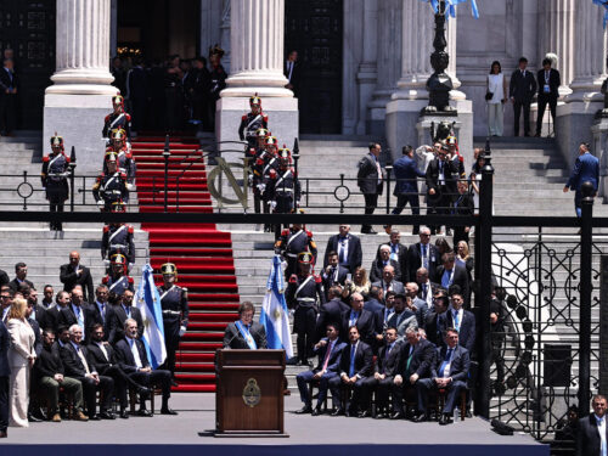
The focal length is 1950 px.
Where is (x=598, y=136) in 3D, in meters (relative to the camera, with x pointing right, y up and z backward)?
(6.36, 1.97, -42.22)

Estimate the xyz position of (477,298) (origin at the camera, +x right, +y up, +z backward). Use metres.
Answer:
(2.03, -0.83, -22.92)

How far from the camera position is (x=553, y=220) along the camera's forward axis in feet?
73.2

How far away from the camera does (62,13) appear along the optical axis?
136ft

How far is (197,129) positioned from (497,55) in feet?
28.2

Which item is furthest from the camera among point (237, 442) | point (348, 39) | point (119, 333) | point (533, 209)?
point (348, 39)

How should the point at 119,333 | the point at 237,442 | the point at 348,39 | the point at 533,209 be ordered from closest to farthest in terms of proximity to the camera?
the point at 237,442, the point at 119,333, the point at 533,209, the point at 348,39

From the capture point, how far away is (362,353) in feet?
89.2

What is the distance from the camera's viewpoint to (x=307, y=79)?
47.1 m

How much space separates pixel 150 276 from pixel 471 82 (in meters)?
20.6

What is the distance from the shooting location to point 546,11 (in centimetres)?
4633

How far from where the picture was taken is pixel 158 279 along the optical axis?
3099 centimetres

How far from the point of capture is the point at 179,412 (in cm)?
2688

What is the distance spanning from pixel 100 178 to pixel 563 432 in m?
13.4

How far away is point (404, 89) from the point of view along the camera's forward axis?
141ft

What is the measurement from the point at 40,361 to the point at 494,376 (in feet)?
23.0

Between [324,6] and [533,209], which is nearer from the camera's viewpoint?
[533,209]

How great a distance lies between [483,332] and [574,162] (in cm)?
2022

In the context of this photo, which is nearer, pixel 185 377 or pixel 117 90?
pixel 185 377

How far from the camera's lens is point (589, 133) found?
4269 centimetres

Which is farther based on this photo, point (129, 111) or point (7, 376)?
point (129, 111)

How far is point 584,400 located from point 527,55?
84.5ft

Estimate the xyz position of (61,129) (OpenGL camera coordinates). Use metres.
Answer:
(-5.07, 2.06, -40.63)
